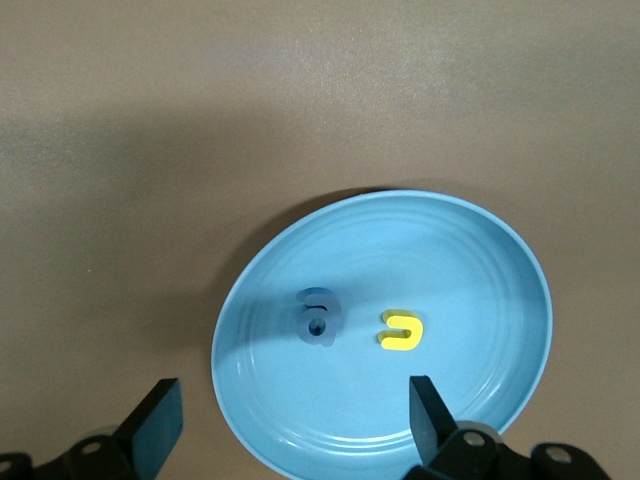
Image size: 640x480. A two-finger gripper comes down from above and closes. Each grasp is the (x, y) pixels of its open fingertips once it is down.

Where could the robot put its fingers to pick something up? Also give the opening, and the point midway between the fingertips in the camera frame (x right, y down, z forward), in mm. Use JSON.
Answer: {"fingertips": [[363, 324], [435, 330]], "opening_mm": 46, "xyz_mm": [47, 52, 234]}

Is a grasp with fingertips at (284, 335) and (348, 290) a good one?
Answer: Yes

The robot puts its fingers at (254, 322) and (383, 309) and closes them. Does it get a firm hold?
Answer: No

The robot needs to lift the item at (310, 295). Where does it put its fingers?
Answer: [[316, 358], [321, 271]]

